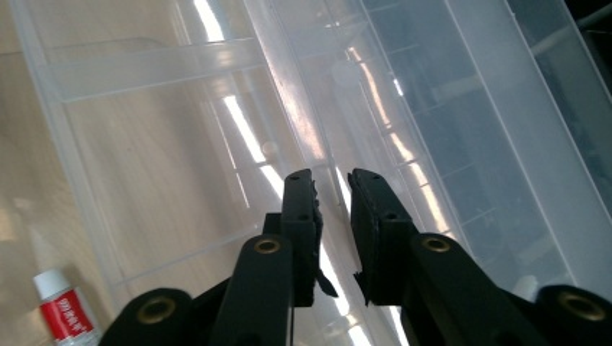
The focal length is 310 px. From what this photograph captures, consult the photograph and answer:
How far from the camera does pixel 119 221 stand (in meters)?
0.236

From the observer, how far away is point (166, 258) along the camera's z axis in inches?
9.53

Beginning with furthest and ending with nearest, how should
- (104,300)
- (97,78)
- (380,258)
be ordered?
1. (97,78)
2. (104,300)
3. (380,258)

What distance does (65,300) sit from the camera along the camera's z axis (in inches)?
7.85

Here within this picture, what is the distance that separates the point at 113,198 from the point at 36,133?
7.2 cm

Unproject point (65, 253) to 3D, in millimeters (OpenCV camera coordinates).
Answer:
(-170, 57, 220)

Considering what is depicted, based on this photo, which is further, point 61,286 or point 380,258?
point 61,286

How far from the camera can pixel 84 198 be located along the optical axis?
0.232 m

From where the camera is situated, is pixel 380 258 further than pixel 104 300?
No

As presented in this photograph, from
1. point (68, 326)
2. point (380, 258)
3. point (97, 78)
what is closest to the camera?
point (380, 258)

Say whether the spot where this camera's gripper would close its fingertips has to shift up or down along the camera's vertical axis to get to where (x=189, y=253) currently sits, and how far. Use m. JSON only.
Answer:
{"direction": "down", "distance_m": 0.057}

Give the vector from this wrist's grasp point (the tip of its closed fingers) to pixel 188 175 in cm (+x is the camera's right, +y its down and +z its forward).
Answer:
(-10.6, -0.5, 14.9)

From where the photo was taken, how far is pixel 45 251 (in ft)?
0.711

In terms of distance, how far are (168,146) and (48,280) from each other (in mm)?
121

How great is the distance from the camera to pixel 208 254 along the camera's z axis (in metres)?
0.253

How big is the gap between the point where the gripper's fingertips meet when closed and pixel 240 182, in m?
0.175

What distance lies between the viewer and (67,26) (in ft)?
0.837

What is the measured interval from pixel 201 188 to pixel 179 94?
0.085 meters

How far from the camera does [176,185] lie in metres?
0.256

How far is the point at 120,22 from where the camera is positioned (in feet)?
0.890

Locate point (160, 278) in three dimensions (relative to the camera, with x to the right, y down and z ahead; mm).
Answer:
(-110, 81, 238)

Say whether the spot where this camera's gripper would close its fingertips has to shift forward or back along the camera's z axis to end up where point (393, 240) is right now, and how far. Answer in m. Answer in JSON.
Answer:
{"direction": "back", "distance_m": 0.038}

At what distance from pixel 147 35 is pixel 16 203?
16.7 centimetres

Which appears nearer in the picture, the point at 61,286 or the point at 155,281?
the point at 61,286

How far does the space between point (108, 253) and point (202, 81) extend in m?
0.158

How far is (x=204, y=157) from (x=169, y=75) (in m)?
0.079

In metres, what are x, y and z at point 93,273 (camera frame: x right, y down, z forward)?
(-0.152, 0.072, 0.224)
